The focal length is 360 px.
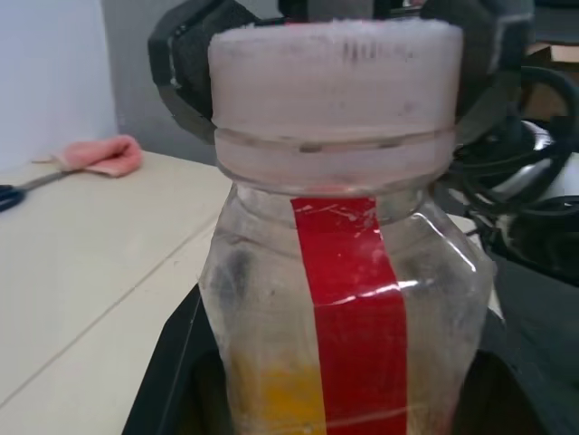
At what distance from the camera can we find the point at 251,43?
0.06 meters

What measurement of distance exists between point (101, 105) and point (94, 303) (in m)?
0.57

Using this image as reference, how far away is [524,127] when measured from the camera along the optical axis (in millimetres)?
208

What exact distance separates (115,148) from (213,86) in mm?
666

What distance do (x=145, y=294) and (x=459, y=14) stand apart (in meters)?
0.37

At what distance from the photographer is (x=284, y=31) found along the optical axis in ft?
0.20

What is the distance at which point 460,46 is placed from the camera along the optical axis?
0.208 ft

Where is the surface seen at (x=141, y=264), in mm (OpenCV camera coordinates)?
(-171, 52, 414)

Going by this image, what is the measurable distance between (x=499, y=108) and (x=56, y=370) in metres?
0.34

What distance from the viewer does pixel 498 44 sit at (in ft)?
0.21

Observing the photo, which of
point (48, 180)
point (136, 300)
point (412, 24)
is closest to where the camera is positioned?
point (412, 24)

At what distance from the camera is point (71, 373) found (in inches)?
11.16

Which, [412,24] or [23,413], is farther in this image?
[23,413]

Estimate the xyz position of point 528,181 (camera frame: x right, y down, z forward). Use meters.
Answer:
(0.154, -0.024, 0.227)

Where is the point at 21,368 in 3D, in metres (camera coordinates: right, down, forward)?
(-0.214, 0.119, 0.283)

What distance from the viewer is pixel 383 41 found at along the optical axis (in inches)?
2.27

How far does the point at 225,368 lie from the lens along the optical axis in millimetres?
63

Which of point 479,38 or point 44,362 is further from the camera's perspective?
point 44,362

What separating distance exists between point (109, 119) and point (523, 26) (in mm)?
875

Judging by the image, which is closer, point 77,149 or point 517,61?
point 517,61

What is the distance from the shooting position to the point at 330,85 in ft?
0.21

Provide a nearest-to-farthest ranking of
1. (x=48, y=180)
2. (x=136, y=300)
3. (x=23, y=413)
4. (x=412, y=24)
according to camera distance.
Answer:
1. (x=412, y=24)
2. (x=23, y=413)
3. (x=136, y=300)
4. (x=48, y=180)
